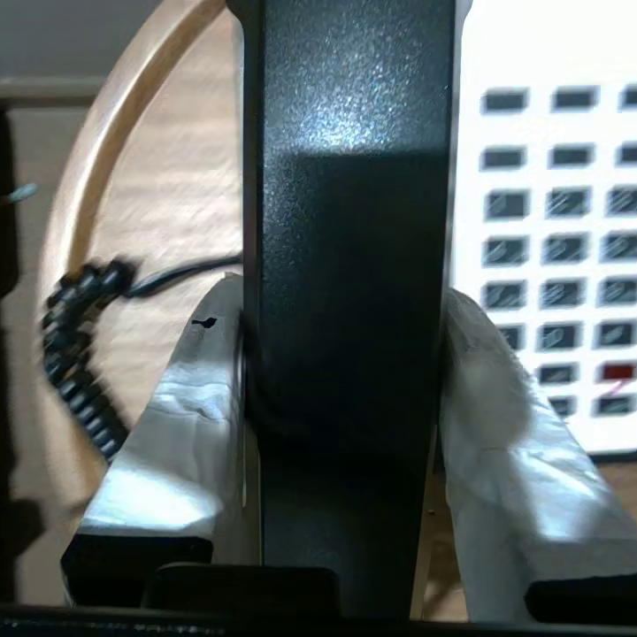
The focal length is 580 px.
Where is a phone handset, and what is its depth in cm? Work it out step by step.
Position in the image: (349, 264)
Endpoints: (243, 308), (443, 308)
Apparent span = 443 - 243 = 200 px
Real span ≈ 4.0 cm
Depth = focal length · real span / apparent span = 580 · 4.0 / 200 = 11.6 cm
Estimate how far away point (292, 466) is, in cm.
12.1
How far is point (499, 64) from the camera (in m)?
0.182
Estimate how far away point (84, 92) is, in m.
0.776
